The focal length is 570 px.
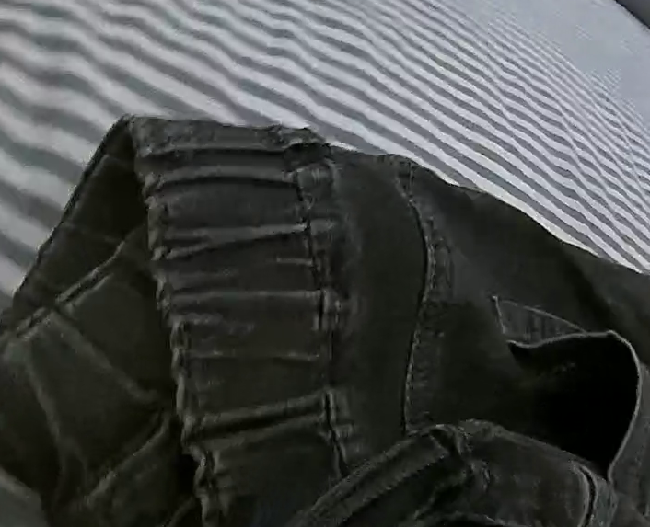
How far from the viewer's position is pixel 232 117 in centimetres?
22.5

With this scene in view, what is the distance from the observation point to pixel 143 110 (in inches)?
8.05

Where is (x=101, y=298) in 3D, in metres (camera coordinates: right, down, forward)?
(-0.058, 0.008, 0.140)

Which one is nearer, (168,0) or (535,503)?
(535,503)

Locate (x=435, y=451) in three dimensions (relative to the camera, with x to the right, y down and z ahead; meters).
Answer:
(0.024, 0.040, 0.115)

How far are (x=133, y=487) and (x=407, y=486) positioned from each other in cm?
6.4

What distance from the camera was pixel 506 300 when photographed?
0.660 feet

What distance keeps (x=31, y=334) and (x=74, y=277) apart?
0.82 inches

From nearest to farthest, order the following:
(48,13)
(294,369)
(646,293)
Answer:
(294,369) < (48,13) < (646,293)

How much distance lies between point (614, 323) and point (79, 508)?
0.756ft

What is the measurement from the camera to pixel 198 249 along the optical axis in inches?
5.57

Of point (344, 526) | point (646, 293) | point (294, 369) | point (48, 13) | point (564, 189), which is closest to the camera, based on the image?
point (344, 526)

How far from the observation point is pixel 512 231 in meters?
0.23

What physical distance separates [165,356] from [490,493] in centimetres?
8.6

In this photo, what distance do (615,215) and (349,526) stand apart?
0.33 m

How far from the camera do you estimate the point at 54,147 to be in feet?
0.59

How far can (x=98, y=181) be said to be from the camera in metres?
0.16

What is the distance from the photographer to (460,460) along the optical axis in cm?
11.6

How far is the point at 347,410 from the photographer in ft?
0.44

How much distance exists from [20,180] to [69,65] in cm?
6.2

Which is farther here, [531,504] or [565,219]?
[565,219]

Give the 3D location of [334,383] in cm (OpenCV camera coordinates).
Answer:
(0.2, 2.9, 13.6)

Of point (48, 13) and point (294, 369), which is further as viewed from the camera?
point (48, 13)
